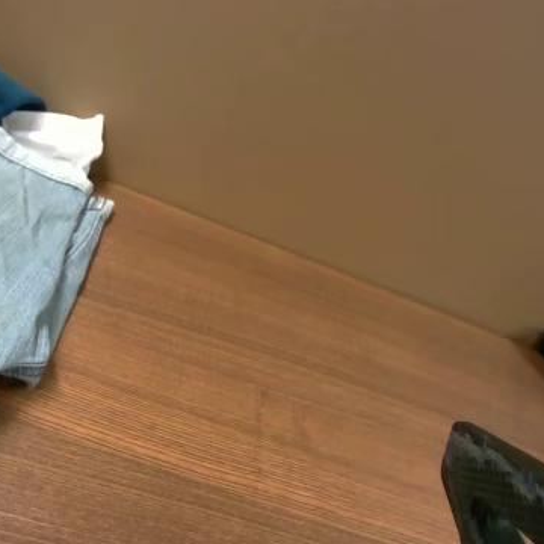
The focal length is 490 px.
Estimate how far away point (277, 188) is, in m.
0.59
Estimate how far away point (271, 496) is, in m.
0.30
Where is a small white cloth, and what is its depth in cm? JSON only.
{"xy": [61, 135], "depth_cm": 54.7}
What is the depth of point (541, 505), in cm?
6.9
